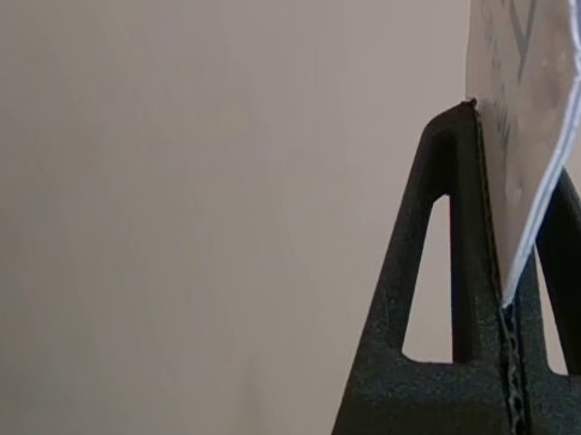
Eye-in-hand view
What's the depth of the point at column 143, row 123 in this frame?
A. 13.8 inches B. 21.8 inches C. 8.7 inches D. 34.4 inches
B
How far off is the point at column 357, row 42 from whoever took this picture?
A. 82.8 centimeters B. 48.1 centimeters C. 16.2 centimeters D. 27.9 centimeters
B
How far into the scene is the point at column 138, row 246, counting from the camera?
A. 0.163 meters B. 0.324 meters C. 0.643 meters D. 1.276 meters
C
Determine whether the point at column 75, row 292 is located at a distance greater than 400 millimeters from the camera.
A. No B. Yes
B
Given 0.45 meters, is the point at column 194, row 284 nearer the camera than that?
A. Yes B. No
B
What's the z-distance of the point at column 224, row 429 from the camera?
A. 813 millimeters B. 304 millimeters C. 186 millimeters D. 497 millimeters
A
